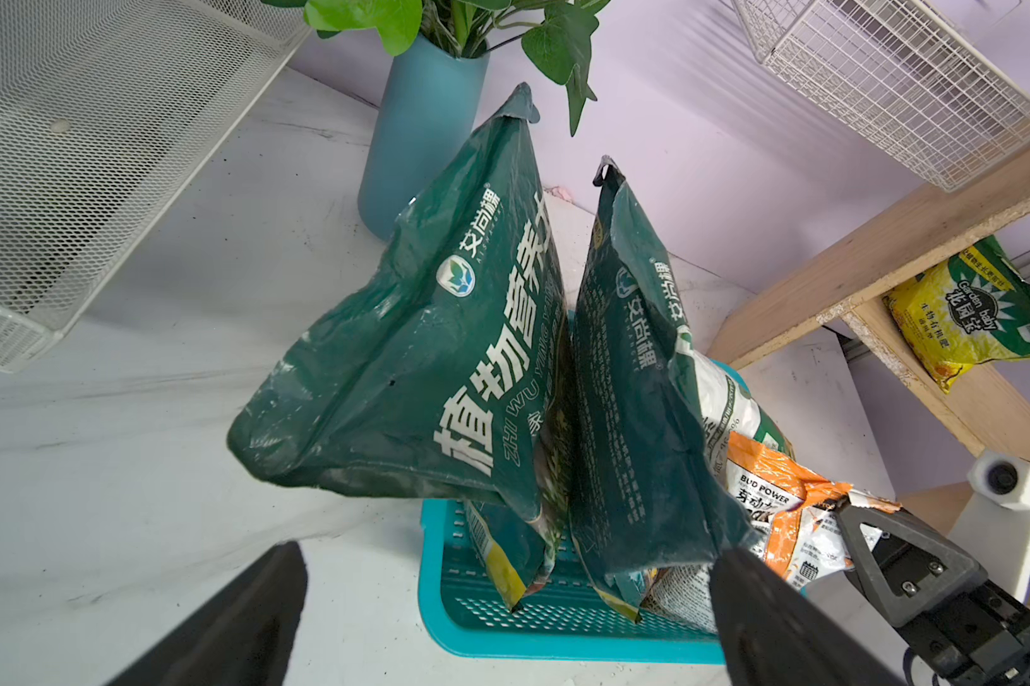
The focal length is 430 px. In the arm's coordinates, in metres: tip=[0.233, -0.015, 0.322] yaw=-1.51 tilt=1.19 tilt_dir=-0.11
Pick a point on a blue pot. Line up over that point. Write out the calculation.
Blue pot: at (434, 86)
Where the gripper would land: (359, 662)
Gap right in the picture ≈ -0.047 m, ignoring height (the point only appears right of the landing spot because of the viewpoint)
Gap up in the picture ≈ 0.343 m
Picture right, in the arm's axes = (cos(yaw), sin(yaw)) = (cos(-1.51), sin(-1.51)) = (0.061, -0.998)
Picture up, in the arm's axes = (-sin(yaw), cos(yaw)) = (0.998, 0.061)
Move = gap right × picture right + gap up × picture up = -0.047 × (0.061, -0.998) + 0.343 × (0.998, 0.061) = (0.339, 0.068) m
Target = tip + move = (0.233, -0.015) + (0.339, 0.068) = (0.572, 0.053) m
Length of the move = √(0.339² + 0.068²) = 0.346 m
Already lined up (within 0.02 m)? 0.346 ≥ 0.02, so no
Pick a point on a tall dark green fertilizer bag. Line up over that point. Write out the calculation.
Tall dark green fertilizer bag: at (413, 402)
Where the gripper would land: (359, 662)
Gap right in the picture ≈ -0.023 m, ignoring height (the point only appears right of the landing spot because of the viewpoint)
Gap up in the picture ≈ 0.061 m
Picture right, in the arm's axes = (cos(yaw), sin(yaw)) = (cos(-1.51), sin(-1.51)) = (0.061, -0.998)
Picture up, in the arm's axes = (-sin(yaw), cos(yaw)) = (0.998, 0.061)
Move = gap right × picture right + gap up × picture up = -0.023 × (0.061, -0.998) + 0.061 × (0.998, 0.061) = (0.059, 0.027) m
Target = tip + move = (0.233, -0.015) + (0.059, 0.027) = (0.292, 0.012) m
Length of the move = √(0.059² + 0.027²) = 0.065 m
Already lined up (within 0.02 m)? 0.065 ≥ 0.02, so no
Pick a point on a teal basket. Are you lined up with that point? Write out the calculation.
Teal basket: at (560, 625)
Where the gripper would land: (359, 662)
Gap right in the picture ≈ 0.120 m
Gap up in the picture ≈ 0.017 m
Picture right, in the arm's axes = (cos(yaw), sin(yaw)) = (cos(-1.51), sin(-1.51)) = (0.061, -0.998)
Picture up, in the arm's axes = (-sin(yaw), cos(yaw)) = (0.998, 0.061)
Move = gap right × picture right + gap up × picture up = 0.120 × (0.061, -0.998) + 0.017 × (0.998, 0.061) = (0.024, -0.119) m
Target = tip + move = (0.233, -0.015) + (0.024, -0.119) = (0.257, -0.134) m
Length of the move = √(0.024² + (-0.119)²) = 0.121 m
Lined up (within 0.02 m)? 0.121 ≥ 0.02, so no
